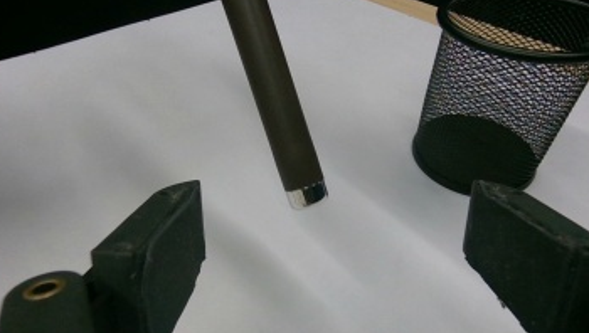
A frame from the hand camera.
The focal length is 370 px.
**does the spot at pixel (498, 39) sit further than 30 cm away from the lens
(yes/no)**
no

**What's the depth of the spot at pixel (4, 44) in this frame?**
about 49.9 cm

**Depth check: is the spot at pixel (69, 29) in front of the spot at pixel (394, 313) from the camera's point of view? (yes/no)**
no

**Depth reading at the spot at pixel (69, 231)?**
about 22.2 cm

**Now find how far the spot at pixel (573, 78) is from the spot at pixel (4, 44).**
about 62.5 cm

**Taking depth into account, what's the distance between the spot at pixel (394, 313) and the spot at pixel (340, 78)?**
about 22.6 cm

